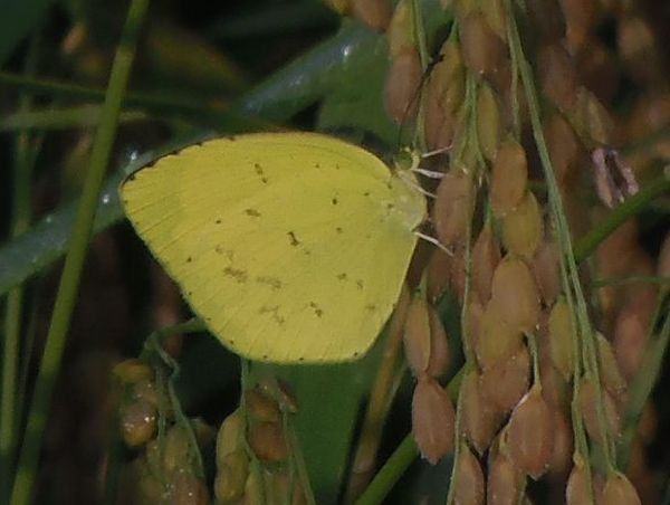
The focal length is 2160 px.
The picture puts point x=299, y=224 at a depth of 7 inches.
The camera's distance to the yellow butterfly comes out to 7 inches.
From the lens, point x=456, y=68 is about 6 inches away.
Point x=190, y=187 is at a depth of 7 inches.
